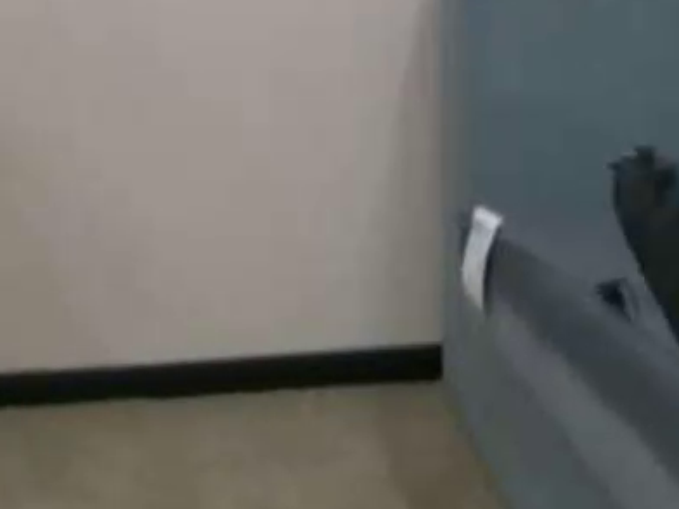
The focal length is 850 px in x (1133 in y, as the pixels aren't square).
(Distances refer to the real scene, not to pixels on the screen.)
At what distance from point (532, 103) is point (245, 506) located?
613 millimetres

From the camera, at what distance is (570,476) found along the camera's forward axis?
93.1 cm

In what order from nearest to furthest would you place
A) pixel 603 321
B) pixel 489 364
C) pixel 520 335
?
pixel 603 321 < pixel 520 335 < pixel 489 364

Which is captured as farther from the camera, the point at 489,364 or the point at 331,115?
the point at 331,115

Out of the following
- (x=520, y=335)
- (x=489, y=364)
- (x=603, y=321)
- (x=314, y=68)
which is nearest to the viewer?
(x=603, y=321)

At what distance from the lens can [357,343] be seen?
150.8 centimetres

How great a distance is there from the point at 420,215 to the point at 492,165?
0.649ft

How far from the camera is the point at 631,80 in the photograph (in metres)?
1.319

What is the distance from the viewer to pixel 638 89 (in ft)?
4.332

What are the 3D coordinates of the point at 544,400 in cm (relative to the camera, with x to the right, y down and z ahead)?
(21.3, 11.5, 97.0)

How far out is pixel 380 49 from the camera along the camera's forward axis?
1.429m

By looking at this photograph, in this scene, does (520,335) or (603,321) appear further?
(520,335)

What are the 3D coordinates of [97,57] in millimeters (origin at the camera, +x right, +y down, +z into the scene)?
(-403, -246, 1353)

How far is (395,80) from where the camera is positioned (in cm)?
144.3

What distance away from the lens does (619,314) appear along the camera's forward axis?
828mm

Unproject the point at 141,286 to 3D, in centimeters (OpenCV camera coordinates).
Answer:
(-34.3, 4.2, 142.6)

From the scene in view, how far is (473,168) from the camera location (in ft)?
4.335

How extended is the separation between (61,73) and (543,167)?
0.768 m

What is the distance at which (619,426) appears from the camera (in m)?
0.809

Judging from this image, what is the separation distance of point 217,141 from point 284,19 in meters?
0.189

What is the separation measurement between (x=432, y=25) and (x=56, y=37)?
24.68 inches

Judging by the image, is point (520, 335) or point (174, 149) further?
point (174, 149)

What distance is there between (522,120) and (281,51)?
1.272ft
